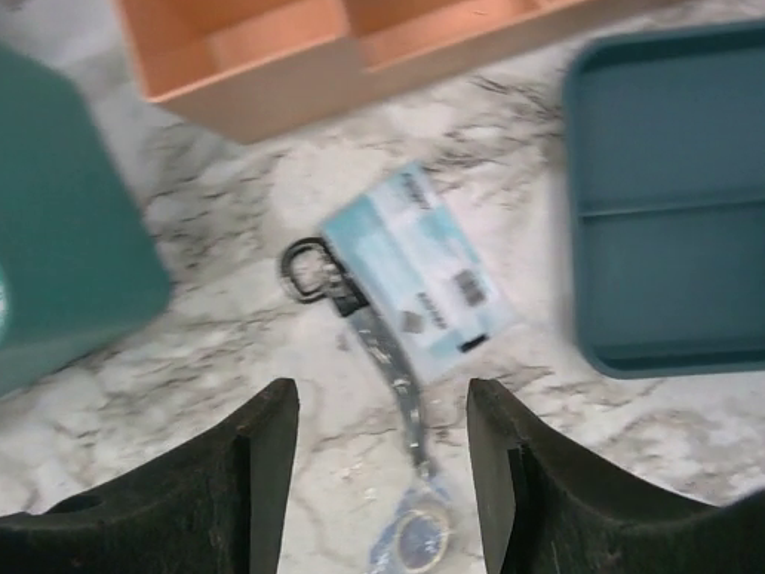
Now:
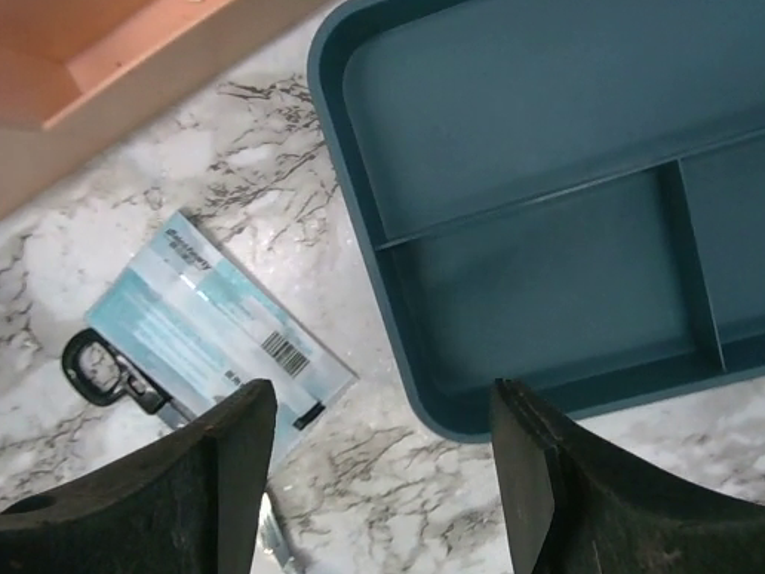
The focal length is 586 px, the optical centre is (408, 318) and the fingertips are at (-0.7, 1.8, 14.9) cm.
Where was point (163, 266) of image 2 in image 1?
[394, 199]
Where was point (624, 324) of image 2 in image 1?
[737, 316]
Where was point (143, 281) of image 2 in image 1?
[375, 207]
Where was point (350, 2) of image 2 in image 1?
[607, 37]
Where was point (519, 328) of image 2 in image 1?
[658, 304]
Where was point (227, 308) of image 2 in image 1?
[433, 243]
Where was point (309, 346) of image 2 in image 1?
[489, 286]
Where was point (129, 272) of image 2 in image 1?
[365, 199]
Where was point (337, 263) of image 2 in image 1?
[527, 227]
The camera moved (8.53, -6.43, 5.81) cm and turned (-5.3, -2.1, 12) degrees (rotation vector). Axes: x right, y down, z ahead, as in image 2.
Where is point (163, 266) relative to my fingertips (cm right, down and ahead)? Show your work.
Match in image 1: (394, 199)
Lens distortion: small
With the camera's turn undone = (394, 199) rotated by (5.3, 2.1, -12) degrees = (385, 145)
Disparity in x = 385 − 163 = 222 px
Pixels from centre = 385 − 408 = -23 px
Depth = (focal length × move right − pixels from centre × move ahead) / disparity = (586 × 8.53 − (-23) × 5.81) / 222 = (4998.58 − (-133.63)) / 222 = 5132.21 / 222 = 23.1 cm
Right of the camera = (x − centre x) × depth / focal length = (163 − 408) × 23.1 / 586 = -9.7 cm
Down from the camera = (y − centre y) × depth / focal length = (266 − 318) × 23.1 / 586 = -2.0 cm
From the fingertips = (right, down, depth) − fingertips = (-9.7, -2.0, 23.1) − (-0.7, 1.8, 14.9) = (-9.0, -3.8, 8.2) cm
Between the fingers? no
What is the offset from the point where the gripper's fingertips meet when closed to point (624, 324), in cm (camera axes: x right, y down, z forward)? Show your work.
Match in image 1: (737, 316)
Lens distortion: small
With the camera's turn undone = (737, 316) rotated by (5.3, 2.1, -12) degrees = (756, 188)
Disparity in y = 188 − 324 = -136 px
Pixels from centre = 188 − 318 = -130 px
Depth = (focal length × move down − pixels from centre × move ahead) / disparity = (586 × (-6.43) − (-130) × 5.81) / (-136) = (-3767.98 − (-755.3)) / (-136) = -3012.68 / (-136) = 22.2 cm
Right of the camera = (x − centre x) × depth / focal length = (624 − 408) × 22.2 / 586 = 8.2 cm
Down from the camera = (y − centre y) × depth / focal length = (324 − 318) × 22.2 / 586 = 0.2 cm
From the fingertips = (right, down, depth) − fingertips = (8.2, 0.2, 22.2) − (-0.7, 1.8, 14.9) = (8.9, -1.6, 7.3) cm
Between the fingers? no
